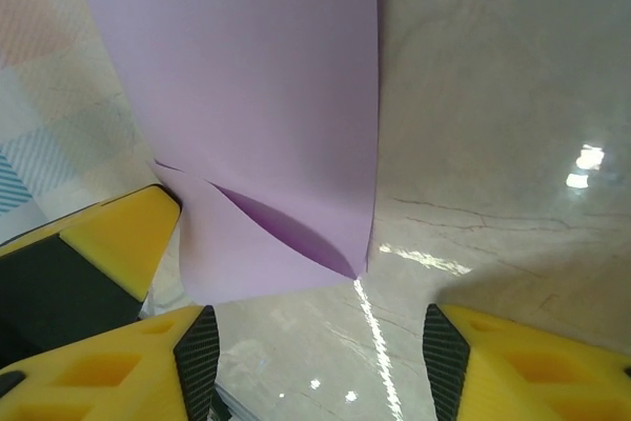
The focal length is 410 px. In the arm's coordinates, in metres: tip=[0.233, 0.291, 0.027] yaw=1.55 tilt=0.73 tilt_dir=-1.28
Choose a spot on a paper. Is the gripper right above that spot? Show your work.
Paper: at (238, 21)
Spot straight below the gripper: (367, 274)
Error right in the image ≈ -0.037 m
Error up in the image ≈ 0.056 m
Image right, in the arm's axes = (cos(yaw), sin(yaw)) = (cos(1.55), sin(1.55)) = (0.021, 1.000)
Image up, in the arm's axes = (-sin(yaw), cos(yaw)) = (-1.000, 0.021)
Move = error right * image right + error up * image up = -0.037 * (0.021, 1.000) + 0.056 * (-1.000, 0.021) = (-0.057, -0.036) m
Target = tip + move = (0.233, 0.291) + (-0.057, -0.036) = (0.176, 0.255) m
Length of the move = sqrt((-0.057)^2 + (-0.036)^2) = 0.067 m
Lined up (within 0.02 m)? 0.067 >= 0.02, so no
